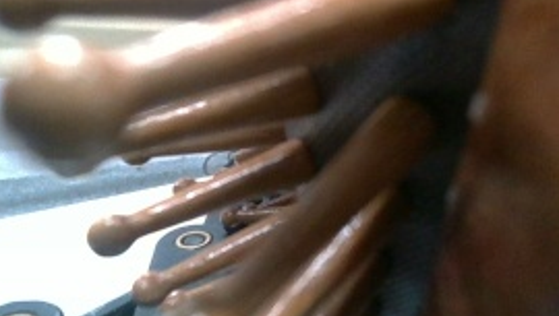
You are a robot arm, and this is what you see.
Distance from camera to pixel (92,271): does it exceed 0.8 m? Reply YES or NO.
NO
